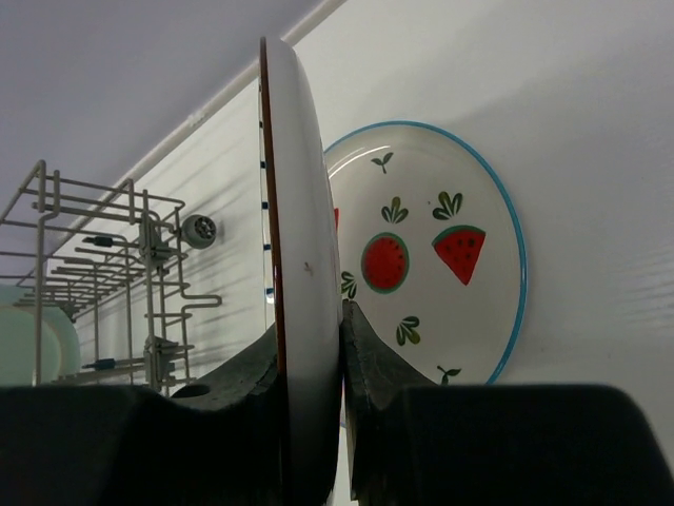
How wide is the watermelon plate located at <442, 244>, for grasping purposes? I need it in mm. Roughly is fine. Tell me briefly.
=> About 30 mm.
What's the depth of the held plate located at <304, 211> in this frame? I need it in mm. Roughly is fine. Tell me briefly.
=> Close to 98 mm.
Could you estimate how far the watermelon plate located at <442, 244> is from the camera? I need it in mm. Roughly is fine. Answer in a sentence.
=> The depth is 262 mm.
